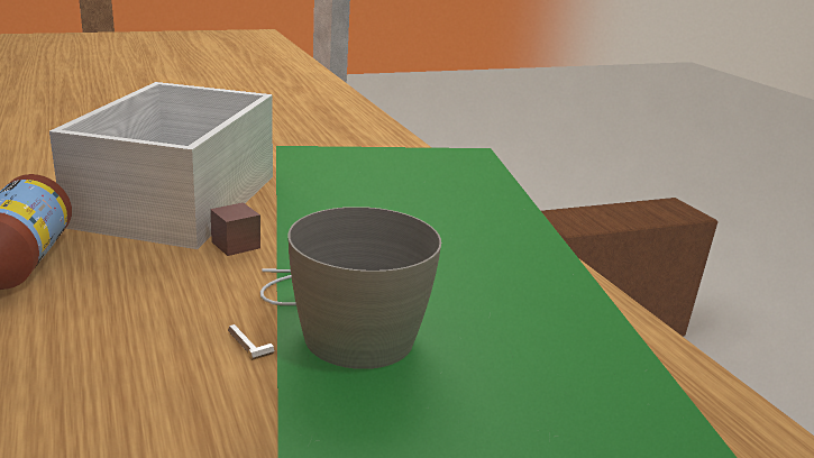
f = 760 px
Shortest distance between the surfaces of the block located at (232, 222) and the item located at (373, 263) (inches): 5.3 inches
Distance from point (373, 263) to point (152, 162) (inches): 9.5 inches
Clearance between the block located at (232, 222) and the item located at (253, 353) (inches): 5.4 inches
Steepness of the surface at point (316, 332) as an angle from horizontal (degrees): 78 degrees
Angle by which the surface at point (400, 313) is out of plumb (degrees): 9 degrees
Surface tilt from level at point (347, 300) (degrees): 84 degrees
